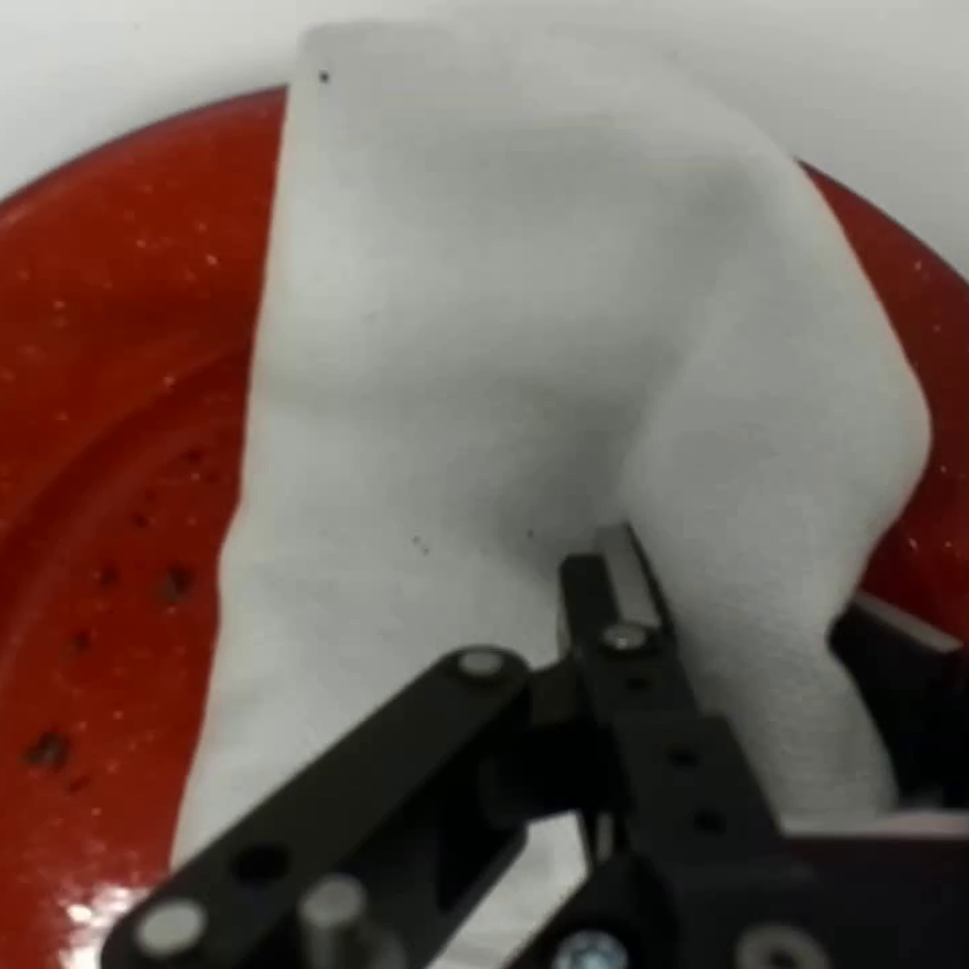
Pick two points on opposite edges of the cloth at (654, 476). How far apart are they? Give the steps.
Actual size ≈ 10.5 cm
Endpoints: (247, 434), (903, 502)
Size in the image = √((903 - 247)² + (502 - 434)²) = 660 px
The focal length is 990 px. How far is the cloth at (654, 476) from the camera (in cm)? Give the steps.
Depth = focal length × actual size / size in the image = 990 × 10.5 / 660 = 15.8 cm
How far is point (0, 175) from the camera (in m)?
0.186
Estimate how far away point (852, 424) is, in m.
0.142
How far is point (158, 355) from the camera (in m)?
0.169
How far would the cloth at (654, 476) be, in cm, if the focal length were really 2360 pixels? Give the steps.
Depth = focal length × actual size / size in the image = 2360 × 10.5 / 660 = 37.5 cm
